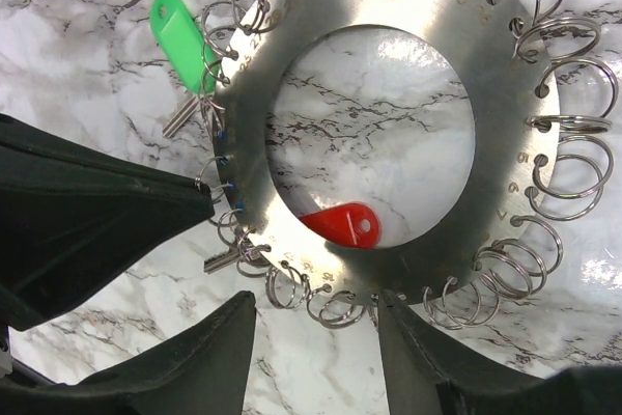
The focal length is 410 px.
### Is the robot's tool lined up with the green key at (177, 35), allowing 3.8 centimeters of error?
No

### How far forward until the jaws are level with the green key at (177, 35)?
The along-axis distance from the fingertips to the green key at (177, 35) works out to 11.5 centimeters.

